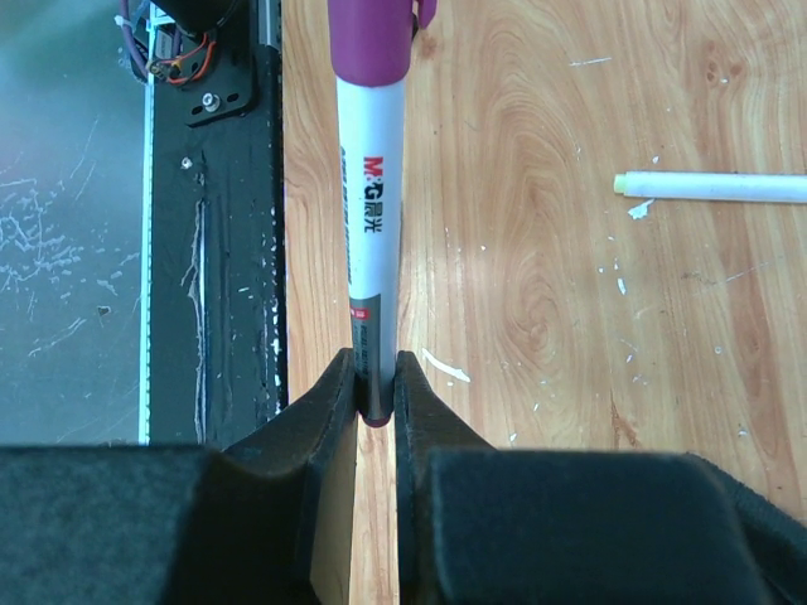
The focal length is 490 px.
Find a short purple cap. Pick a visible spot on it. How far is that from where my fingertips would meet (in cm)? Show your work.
Where the fingertips would meet: at (378, 364), depth ≈ 14.9 cm
Short purple cap: at (371, 30), depth ≈ 6.3 cm
Ahead = object depth − fingertip depth = 6.3 − 14.9 = -8.6 cm
Right of the fingertips ≈ 0.3 cm
Down from the fingertips ≈ -5.4 cm
Distance = √(ahead² + right² + down²) = √((-8.6)² + 0.3² + (-5.4)²) = 10.2 cm
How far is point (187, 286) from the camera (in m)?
0.372
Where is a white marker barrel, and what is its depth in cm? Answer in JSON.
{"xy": [371, 110], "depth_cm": 7.1}
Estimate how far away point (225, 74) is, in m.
0.379
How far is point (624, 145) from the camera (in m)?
0.268
